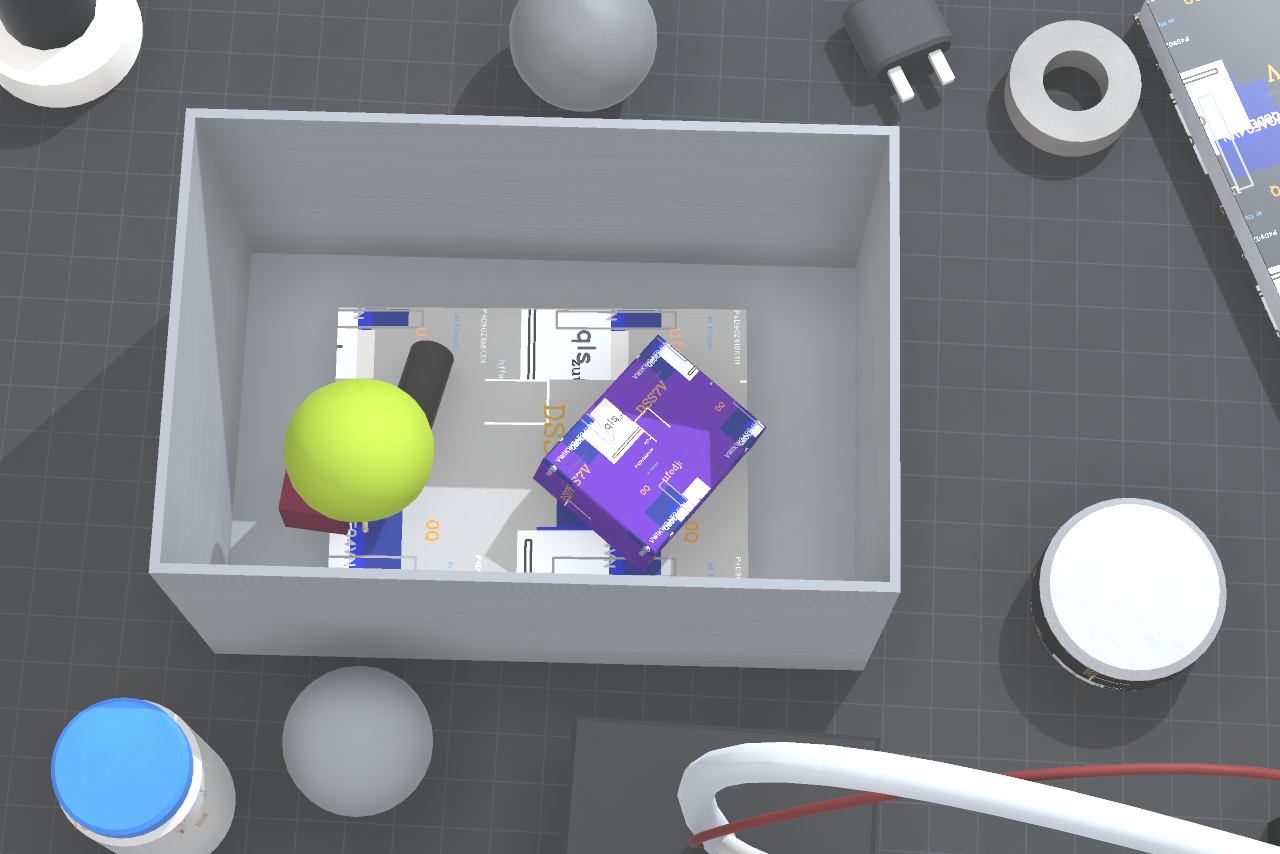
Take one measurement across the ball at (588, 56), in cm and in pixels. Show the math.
Real span ≈ 6.7 cm
Edges: (512, 56), (654, 56)
Apparent span = 654 − 512 = 142 px
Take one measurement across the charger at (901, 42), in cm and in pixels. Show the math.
Real span ≈ 4.4 cm
Edges: (863, 62), (944, 21)
Apparent span = √((944 − 863)² + (62 − 21)²) = 91 px
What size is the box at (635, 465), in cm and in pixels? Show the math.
Real span ≈ 8.7 cm
Edges: (585, 523), (711, 380)
Apparent span = √((711 − 585)² + (523 − 380)²) = 191 px
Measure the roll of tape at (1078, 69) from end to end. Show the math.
Real span ≈ 6.8 cm
Edges: (1051, 152), (1094, 24)
Apparent span = √((1094 − 1051)² + (152 − 24)²) = 135 px
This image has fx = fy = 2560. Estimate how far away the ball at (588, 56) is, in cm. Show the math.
Distance from the camera = focal length × real span ÷ apparent span = 2560 × 6.7 ÷ 142 = 120.8 cm
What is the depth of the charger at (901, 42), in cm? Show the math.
Distance from the camera = focal length × real span ÷ apparent span = 2560 × 4.4 ÷ 91 = 123.8 cm
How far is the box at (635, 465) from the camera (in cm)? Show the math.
Distance from the camera = focal length × real span ÷ apparent span = 2560 × 8.7 ÷ 191 = 116.6 cm
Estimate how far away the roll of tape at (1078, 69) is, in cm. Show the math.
Distance from the camera = focal length × real span ÷ apparent span = 2560 × 6.8 ÷ 135 = 128.9 cm
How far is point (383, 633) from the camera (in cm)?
112.9
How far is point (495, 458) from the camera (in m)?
1.189
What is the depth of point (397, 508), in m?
1.103
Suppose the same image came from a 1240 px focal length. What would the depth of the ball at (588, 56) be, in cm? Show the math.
Distance from the camera = focal length × real span ÷ apparent span = 1240 × 6.7 ÷ 142 = 58.5 cm
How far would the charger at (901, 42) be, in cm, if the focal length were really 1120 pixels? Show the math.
Distance from the camera = focal length × real span ÷ apparent span = 1120 × 4.4 ÷ 91 = 54.2 cm
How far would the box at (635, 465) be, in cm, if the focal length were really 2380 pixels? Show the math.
Distance from the camera = focal length × real span ÷ apparent span = 2380 × 8.7 ÷ 191 = 108.4 cm
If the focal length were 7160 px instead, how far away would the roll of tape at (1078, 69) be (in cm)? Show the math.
Distance from the camera = focal length × real span ÷ apparent span = 7160 × 6.8 ÷ 135 = 360.7 cm
